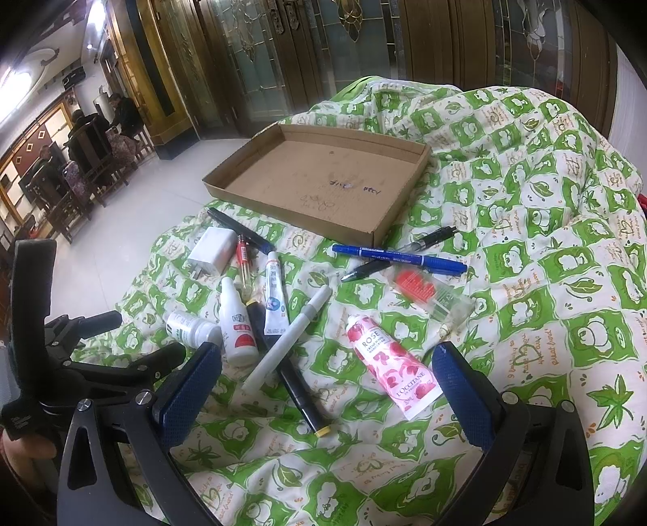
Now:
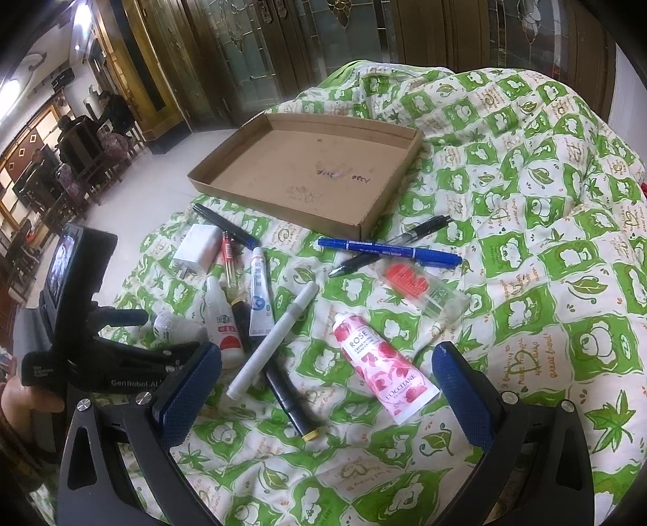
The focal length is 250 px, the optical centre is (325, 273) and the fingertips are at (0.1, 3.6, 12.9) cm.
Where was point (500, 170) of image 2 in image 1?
[503, 184]
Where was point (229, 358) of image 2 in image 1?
[243, 356]
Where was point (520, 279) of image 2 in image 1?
[521, 283]
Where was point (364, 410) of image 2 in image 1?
[374, 408]
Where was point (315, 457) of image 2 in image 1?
[330, 453]
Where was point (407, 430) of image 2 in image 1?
[418, 425]
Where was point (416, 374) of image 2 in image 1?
[425, 371]
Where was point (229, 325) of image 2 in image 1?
[244, 324]
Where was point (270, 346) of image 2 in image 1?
[284, 346]
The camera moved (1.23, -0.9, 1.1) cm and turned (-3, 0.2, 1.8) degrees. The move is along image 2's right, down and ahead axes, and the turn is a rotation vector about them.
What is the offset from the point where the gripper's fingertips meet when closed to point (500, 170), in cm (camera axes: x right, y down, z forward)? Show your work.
In image 1: (503, 184)
Lens distortion: too large to triangulate
Depth ≈ 21.5 cm
Right of the camera ≈ 19.9 cm
Down from the camera ≈ -11.8 cm
From the fingertips = (right, down, depth) − fingertips = (19.9, -11.8, 21.5) − (0.1, 3.6, 12.9) = (19.8, -15.4, 8.6) cm
Would the fingertips close on that exact spot? no
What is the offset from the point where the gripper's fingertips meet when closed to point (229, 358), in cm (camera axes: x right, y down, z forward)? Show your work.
In image 1: (243, 356)
Lens distortion: too large to triangulate
Depth ≈ 19.0 cm
Right of the camera ≈ -8.0 cm
Down from the camera ≈ 7.1 cm
From the fingertips = (right, down, depth) − fingertips = (-8.0, 7.1, 19.0) − (0.1, 3.6, 12.9) = (-8.1, 3.5, 6.1) cm
Would the fingertips close on that exact spot? no
